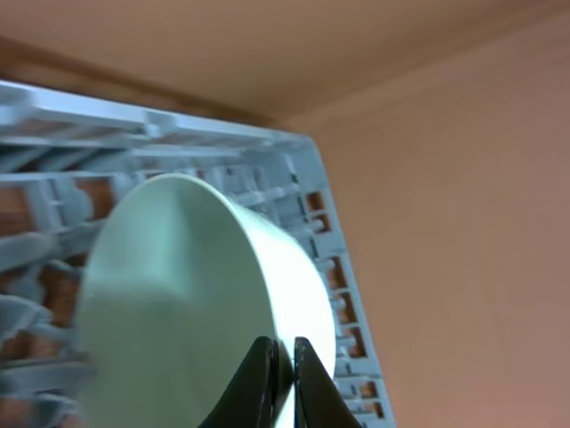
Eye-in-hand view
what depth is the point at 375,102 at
About 53.5 centimetres.
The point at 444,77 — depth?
About 50.2 centimetres.
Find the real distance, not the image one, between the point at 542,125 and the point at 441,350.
About 31.5 centimetres.
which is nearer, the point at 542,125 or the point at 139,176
The point at 139,176.
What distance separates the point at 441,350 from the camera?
About 52.6 centimetres.
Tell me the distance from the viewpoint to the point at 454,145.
About 50.5 centimetres.
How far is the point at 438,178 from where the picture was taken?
About 51.4 centimetres.
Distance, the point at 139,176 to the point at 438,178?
About 38.3 centimetres.
